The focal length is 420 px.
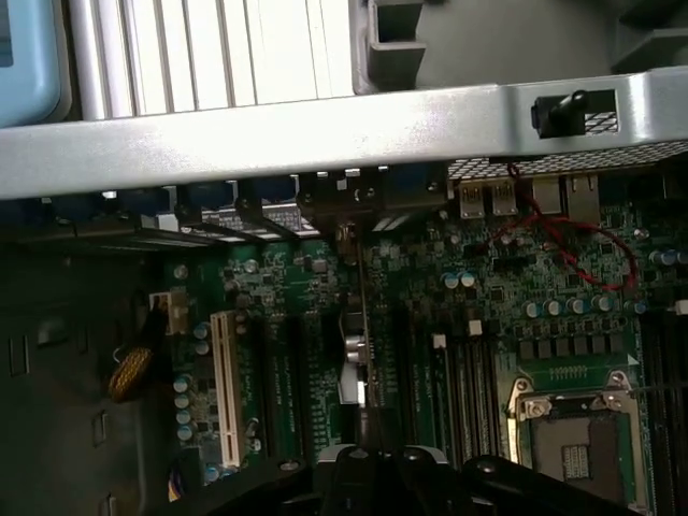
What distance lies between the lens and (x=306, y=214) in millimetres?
142

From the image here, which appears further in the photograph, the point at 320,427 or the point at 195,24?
the point at 195,24

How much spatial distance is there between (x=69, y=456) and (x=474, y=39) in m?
0.30

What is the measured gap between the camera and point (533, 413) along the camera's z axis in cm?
23.9

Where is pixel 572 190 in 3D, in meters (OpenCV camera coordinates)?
(0.118, -0.037, 0.217)

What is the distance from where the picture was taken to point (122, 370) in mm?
182

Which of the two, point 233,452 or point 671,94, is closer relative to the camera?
point 671,94

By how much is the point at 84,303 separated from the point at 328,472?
0.475 feet

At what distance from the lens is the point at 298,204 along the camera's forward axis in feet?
0.46

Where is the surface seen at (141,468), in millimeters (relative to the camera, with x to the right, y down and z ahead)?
(-106, 108, 219)

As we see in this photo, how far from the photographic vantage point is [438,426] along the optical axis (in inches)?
9.68

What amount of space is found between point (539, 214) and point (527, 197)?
1.2cm

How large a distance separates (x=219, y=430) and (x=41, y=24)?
25.3 centimetres

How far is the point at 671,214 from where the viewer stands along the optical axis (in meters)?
0.25

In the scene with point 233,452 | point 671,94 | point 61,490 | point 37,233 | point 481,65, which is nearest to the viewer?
point 671,94

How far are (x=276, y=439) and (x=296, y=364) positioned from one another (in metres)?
0.04

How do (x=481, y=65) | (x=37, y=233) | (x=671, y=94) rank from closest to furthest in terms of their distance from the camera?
1. (x=671, y=94)
2. (x=37, y=233)
3. (x=481, y=65)

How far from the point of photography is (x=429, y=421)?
0.25 meters

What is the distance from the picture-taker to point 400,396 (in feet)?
0.81

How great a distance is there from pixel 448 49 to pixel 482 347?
0.596ft

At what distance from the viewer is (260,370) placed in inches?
9.77

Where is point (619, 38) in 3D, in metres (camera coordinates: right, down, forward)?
(0.168, -0.137, 0.254)

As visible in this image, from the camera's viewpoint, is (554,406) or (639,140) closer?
(639,140)
